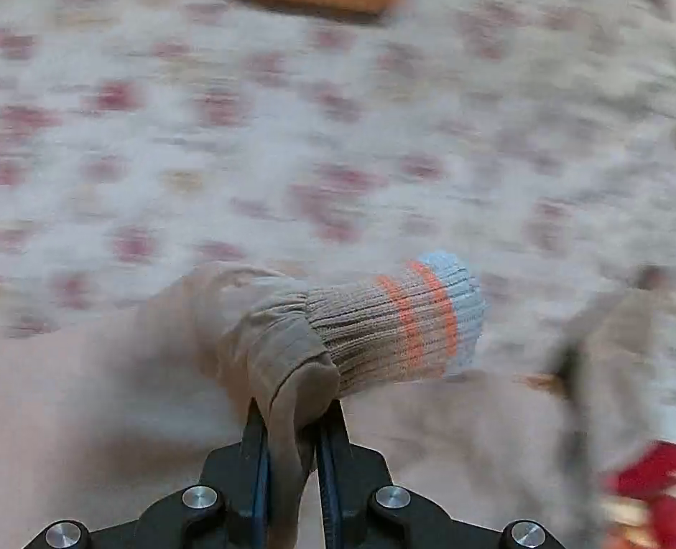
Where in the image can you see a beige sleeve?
(x=275, y=334)

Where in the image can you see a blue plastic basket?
not visible

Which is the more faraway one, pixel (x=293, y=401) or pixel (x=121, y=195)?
pixel (x=121, y=195)

